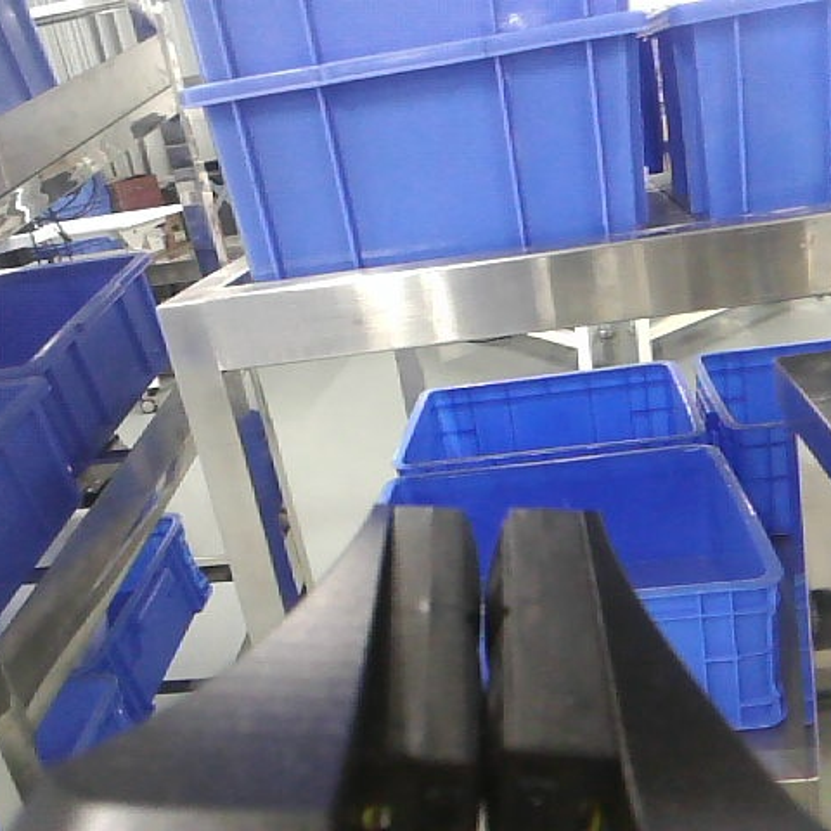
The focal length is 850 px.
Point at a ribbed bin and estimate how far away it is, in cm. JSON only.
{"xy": [489, 146], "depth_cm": 63.8}
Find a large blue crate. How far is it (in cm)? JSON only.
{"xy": [702, 563], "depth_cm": 106.0}
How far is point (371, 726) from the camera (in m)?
0.077
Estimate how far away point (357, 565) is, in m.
0.100
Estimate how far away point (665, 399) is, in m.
1.400
